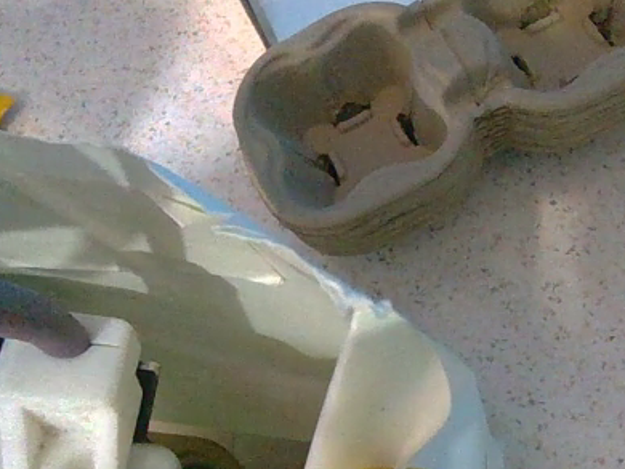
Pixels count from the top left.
* **viewer distance to the point at column 595, row 117:** 26.8 cm
* **closer to viewer the point at column 353, row 194 vs the point at column 87, row 444:** the point at column 87, row 444
* **viewer distance to the point at column 544, row 140:** 28.1 cm
